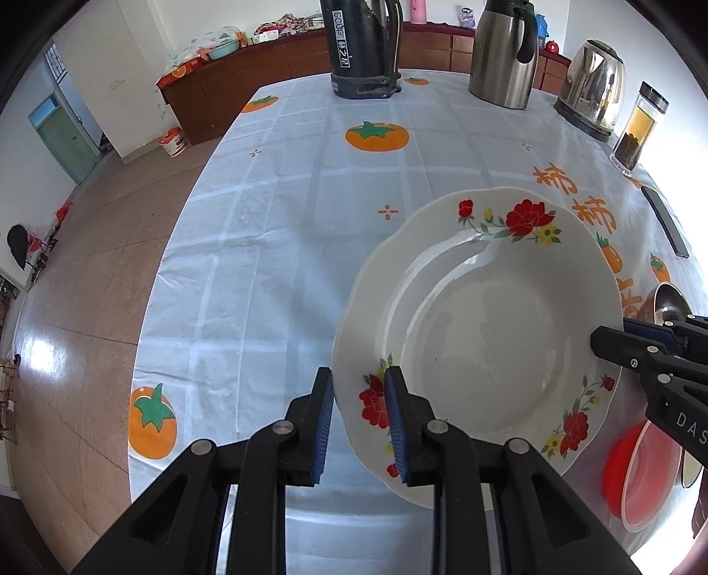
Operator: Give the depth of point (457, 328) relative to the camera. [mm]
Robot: 139 mm.
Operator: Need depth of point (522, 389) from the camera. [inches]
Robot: 5.3 in.
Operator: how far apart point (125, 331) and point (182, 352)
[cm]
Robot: 164.3 cm.
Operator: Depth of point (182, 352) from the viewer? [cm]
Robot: 22.8 cm.
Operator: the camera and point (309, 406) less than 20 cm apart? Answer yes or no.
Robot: Yes.
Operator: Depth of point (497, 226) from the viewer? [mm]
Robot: 124 mm.
